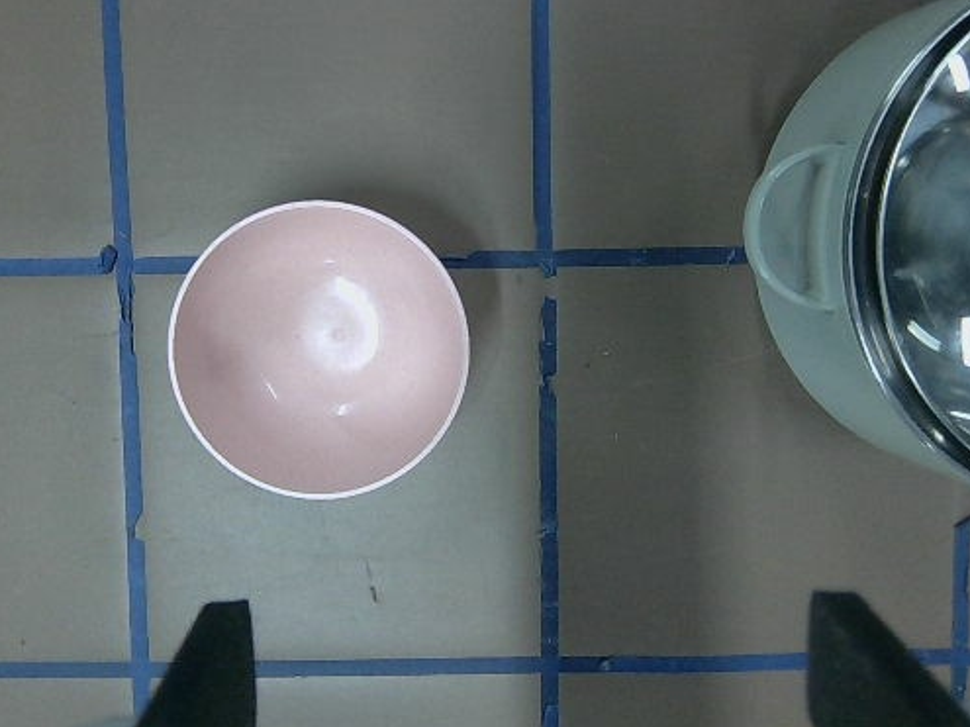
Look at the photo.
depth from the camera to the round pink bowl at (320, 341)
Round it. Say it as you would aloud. Twenty inches.
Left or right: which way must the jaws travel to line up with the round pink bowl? Left.
